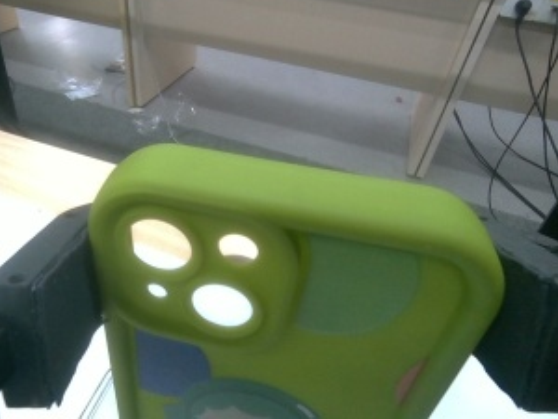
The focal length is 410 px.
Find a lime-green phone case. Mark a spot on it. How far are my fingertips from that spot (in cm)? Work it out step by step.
Where the fingertips would meet: pixel (262, 219), depth ≈ 11.2 cm
Lime-green phone case: pixel (313, 313), depth ≈ 8.0 cm
Ahead = object depth - fingertip depth = 8.0 - 11.2 = -3.2 cm
Right of the fingertips ≈ 0.8 cm
Down from the fingertips ≈ 1.7 cm
Distance = √(ahead² + right² + down²) = √((-3.2)² + 0.8² + 1.7²) = 3.7 cm
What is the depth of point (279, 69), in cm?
221.5
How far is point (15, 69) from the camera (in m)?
1.97
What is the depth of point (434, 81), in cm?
132.0
